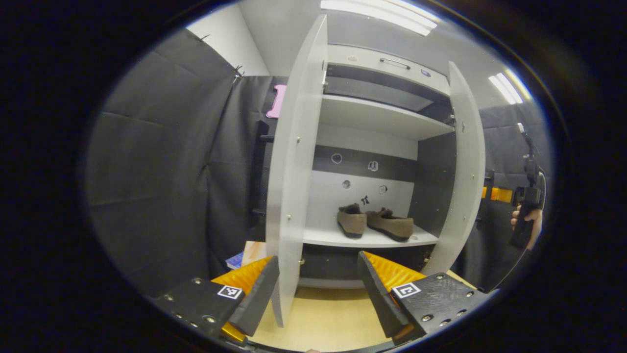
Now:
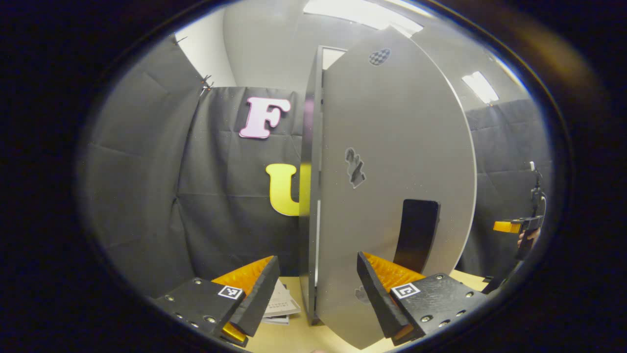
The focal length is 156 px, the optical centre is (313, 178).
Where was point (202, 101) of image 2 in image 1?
[234, 87]
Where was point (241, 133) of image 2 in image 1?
[267, 114]
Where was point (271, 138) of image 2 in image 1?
hidden
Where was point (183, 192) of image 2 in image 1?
[213, 160]
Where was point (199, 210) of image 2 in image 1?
[224, 176]
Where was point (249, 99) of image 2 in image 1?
[275, 86]
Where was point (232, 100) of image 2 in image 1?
[261, 87]
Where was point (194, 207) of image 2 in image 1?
[220, 173]
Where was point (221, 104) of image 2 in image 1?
[251, 90]
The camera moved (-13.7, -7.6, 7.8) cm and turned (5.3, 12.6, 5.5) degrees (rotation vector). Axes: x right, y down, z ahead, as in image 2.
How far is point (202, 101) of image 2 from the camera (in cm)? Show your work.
Same point in image 1: (234, 87)
Lens distortion: too large to triangulate
Depth by eye ≈ 82.3 cm
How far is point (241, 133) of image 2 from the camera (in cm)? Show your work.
Same point in image 1: (267, 114)
Lens distortion: too large to triangulate
Depth by eye ≈ 94.7 cm
